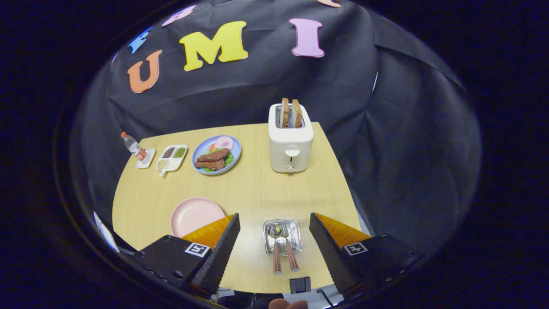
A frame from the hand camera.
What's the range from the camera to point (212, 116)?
26.8in

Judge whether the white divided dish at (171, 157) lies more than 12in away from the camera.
Yes

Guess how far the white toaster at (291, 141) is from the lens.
13.4in

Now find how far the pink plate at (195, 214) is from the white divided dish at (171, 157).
12.8in

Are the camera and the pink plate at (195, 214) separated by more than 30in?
No

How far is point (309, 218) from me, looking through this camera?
13.4in

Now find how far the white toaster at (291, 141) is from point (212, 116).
22.4in

